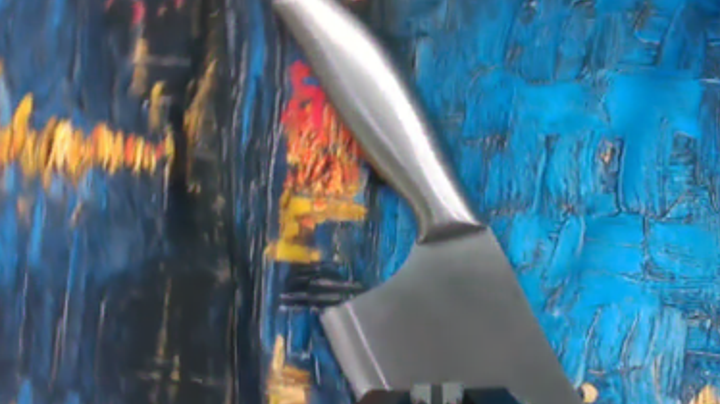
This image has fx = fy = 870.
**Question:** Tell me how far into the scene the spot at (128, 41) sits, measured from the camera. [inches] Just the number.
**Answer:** 14.7

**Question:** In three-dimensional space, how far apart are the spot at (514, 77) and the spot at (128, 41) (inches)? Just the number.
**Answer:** 6.4

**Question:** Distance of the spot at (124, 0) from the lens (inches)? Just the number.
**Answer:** 14.7

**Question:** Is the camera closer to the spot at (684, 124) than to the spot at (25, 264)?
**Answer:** Yep.

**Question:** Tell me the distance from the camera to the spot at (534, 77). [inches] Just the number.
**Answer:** 13.5

